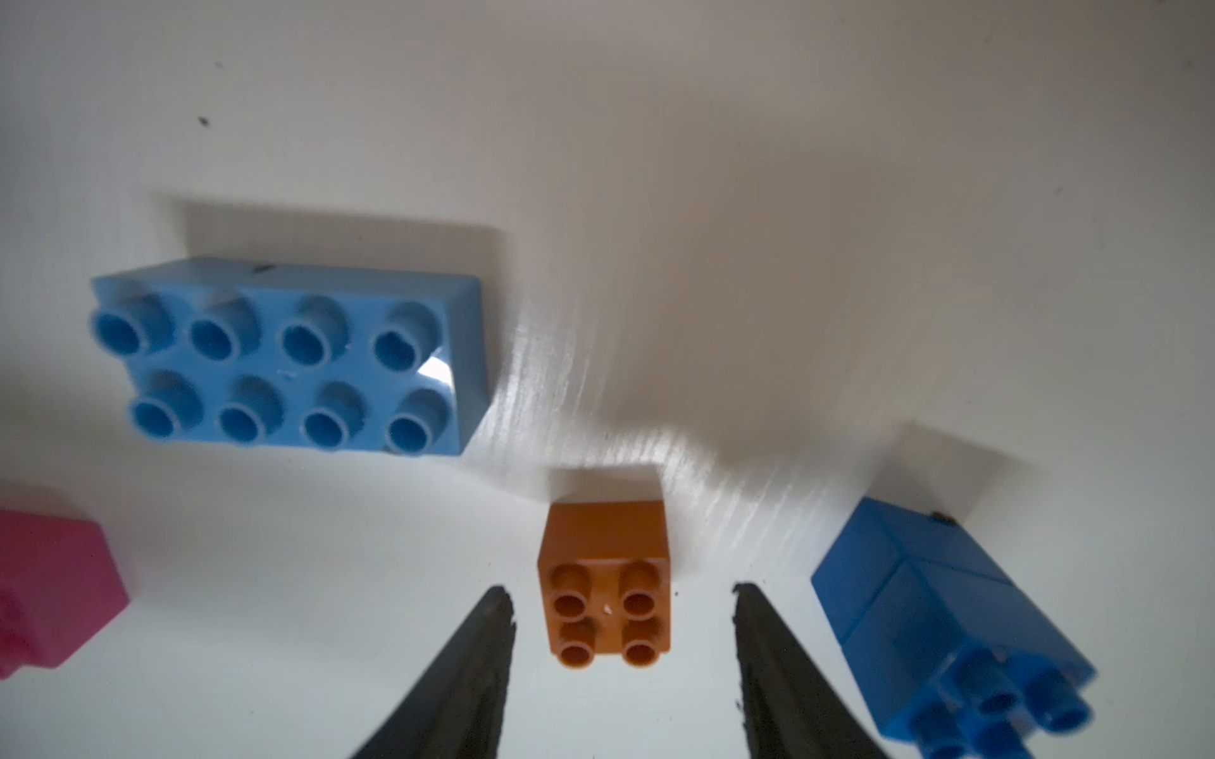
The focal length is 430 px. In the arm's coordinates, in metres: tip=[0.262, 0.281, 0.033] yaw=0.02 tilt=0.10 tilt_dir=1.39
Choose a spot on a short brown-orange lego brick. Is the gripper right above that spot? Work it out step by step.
Short brown-orange lego brick: at (605, 584)
Going straight down, the gripper lands at: (614, 590)
Gap right in the image ≈ -0.002 m
Gap up in the image ≈ 0.000 m
Image right, in the arm's axes = (cos(yaw), sin(yaw)) = (cos(0.02), sin(0.02)) = (1.000, 0.020)
Image up, in the arm's axes = (-sin(yaw), cos(yaw)) = (-0.020, 1.000)
Move = gap right * image right + gap up * image up = -0.002 * (1.000, 0.020) + 0.000 * (-0.020, 1.000) = (-0.002, 0.000) m
Target = tip + move = (0.262, 0.281) + (-0.002, 0.000) = (0.260, 0.281) m
Length of the move = sqrt((-0.002)^2 + 0.000^2) = 0.002 m
Lined up (within 0.02 m)? 0.002 < 0.02, so yes
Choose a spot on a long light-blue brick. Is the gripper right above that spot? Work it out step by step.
Long light-blue brick: at (290, 361)
Going straight down, the gripper lands at: (614, 590)
Gap right in the image ≈ -0.062 m
Gap up in the image ≈ 0.054 m
Image right, in the arm's axes = (cos(yaw), sin(yaw)) = (cos(0.02), sin(0.02)) = (1.000, 0.020)
Image up, in the arm's axes = (-sin(yaw), cos(yaw)) = (-0.020, 1.000)
Move = gap right * image right + gap up * image up = -0.062 * (1.000, 0.020) + 0.054 * (-0.020, 1.000) = (-0.063, 0.053) m
Target = tip + move = (0.262, 0.281) + (-0.063, 0.053) = (0.199, 0.334) m
Length of the move = sqrt((-0.063)^2 + 0.053^2) = 0.082 m
Lined up (within 0.02 m)? 0.082 >= 0.02, so no
